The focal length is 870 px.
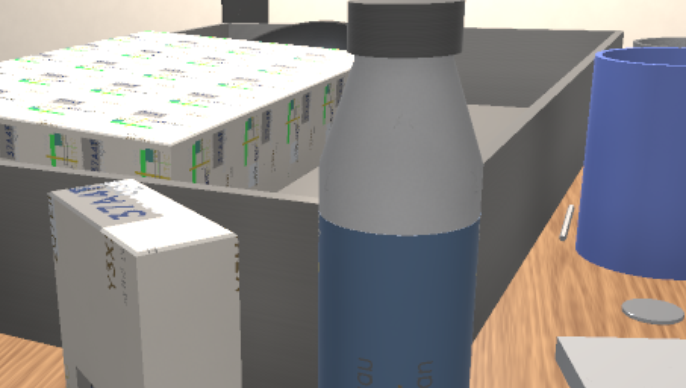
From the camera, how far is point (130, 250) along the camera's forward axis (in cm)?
20.6

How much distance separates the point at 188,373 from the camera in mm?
220

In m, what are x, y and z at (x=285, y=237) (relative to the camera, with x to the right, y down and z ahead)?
(-0.019, 0.015, 0.292)

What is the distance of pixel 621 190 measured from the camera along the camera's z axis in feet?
1.42

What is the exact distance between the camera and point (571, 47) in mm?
823

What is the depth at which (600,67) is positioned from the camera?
17.19 inches

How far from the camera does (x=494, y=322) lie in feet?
1.25

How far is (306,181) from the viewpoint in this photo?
0.59 metres

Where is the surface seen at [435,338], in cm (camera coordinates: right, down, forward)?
(2.4, 3.9, 23.6)

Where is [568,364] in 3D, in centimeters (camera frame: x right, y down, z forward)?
(8.2, 6.2, 32.8)

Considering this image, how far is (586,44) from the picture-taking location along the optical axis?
32.18 inches

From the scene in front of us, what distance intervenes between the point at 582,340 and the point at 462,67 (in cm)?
54.9

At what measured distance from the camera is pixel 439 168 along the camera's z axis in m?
0.22
